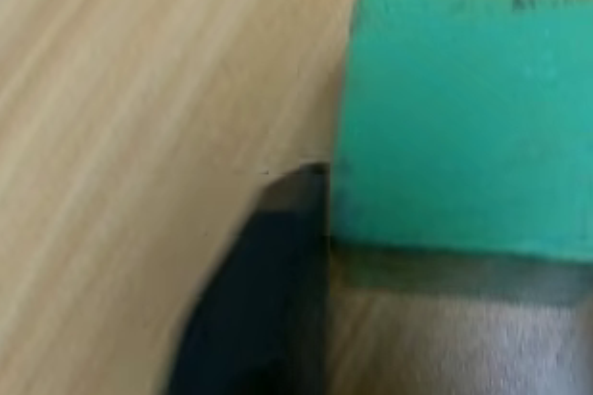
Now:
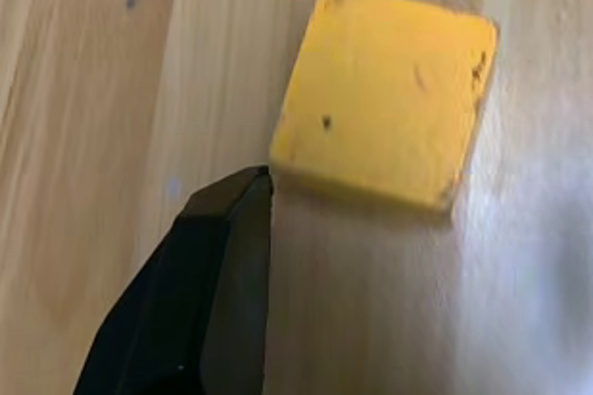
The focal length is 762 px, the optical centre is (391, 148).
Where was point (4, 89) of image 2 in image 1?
hidden
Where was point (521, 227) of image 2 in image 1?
out of view
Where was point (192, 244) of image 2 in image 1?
on the gripper
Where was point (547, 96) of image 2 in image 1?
out of view
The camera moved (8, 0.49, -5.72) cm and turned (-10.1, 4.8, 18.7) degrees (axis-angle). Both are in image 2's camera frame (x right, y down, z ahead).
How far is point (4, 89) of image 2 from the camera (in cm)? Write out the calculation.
Same point in image 1: hidden, so can't triangulate
Depth: about 18.8 cm
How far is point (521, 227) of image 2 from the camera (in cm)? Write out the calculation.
Same point in image 1: out of view, so can't triangulate
Depth: about 18.0 cm
